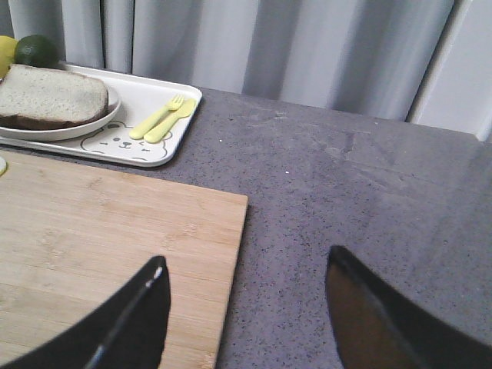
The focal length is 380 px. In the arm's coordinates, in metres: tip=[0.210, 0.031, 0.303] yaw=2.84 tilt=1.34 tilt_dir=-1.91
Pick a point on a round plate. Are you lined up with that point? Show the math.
Round plate: pixel (54, 134)
Going straight down, the gripper lands: below the image
Gap right in the image ≈ -0.229 m
Gap up in the image ≈ 0.351 m
Image right, in the arm's axes = (cos(yaw), sin(yaw)) = (cos(2.84), sin(2.84)) = (-0.955, 0.297)
Image up, in the arm's axes = (-sin(yaw), cos(yaw)) = (-0.297, -0.955)
Move = gap right × image right + gap up × image up = -0.229 × (-0.955, 0.297) + 0.351 × (-0.297, -0.955) = (0.114, -0.403) m
Target = tip + move = (0.210, 0.031) + (0.114, -0.403) = (0.324, -0.372) m
Distance to move = √(0.114² + (-0.403)²) = 0.419 m
Lined up (within 0.02 m)? 0.419 ≥ 0.02, so no
